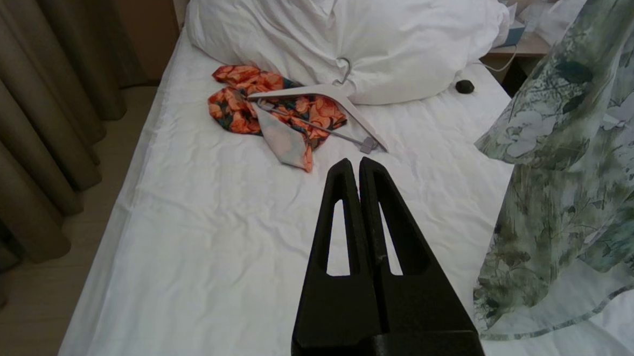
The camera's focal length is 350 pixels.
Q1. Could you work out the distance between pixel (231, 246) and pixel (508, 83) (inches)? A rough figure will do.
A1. 71 inches

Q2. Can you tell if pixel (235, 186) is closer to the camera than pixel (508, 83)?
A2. yes

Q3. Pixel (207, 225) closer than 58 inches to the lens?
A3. yes

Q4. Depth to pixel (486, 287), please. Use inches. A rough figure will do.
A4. 23 inches

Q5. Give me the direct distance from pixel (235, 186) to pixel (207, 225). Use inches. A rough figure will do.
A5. 5 inches

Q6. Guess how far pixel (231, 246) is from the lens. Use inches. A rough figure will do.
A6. 29 inches

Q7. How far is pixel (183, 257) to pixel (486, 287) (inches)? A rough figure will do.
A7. 23 inches

